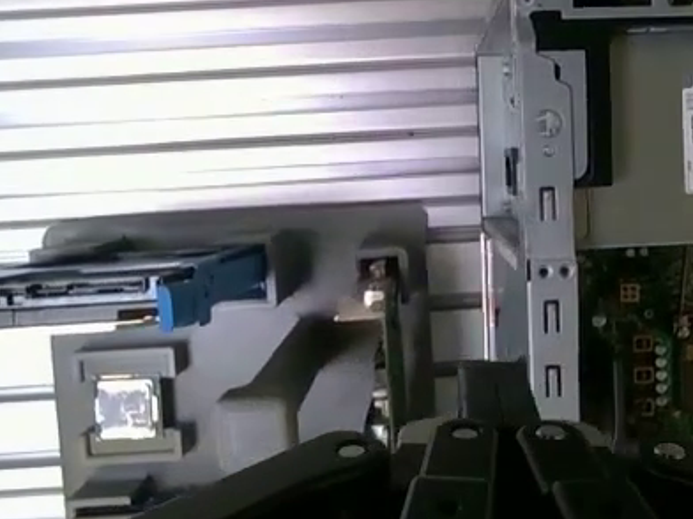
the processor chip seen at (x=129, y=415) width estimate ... 1.4 inches
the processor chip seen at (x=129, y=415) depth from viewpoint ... 15.2 inches
